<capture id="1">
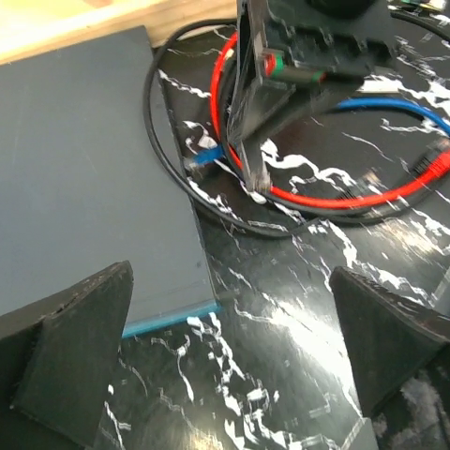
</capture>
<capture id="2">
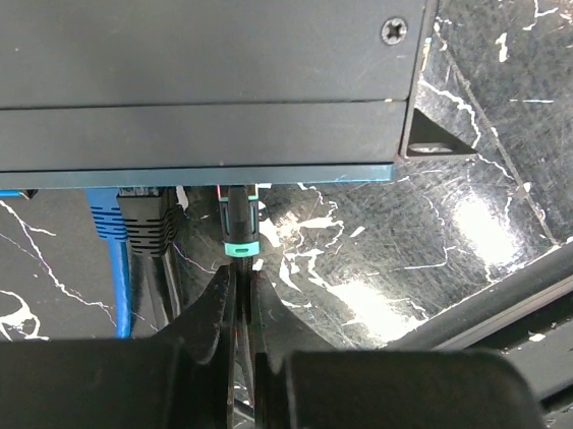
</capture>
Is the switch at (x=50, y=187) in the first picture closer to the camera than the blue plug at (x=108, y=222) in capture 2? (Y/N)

N

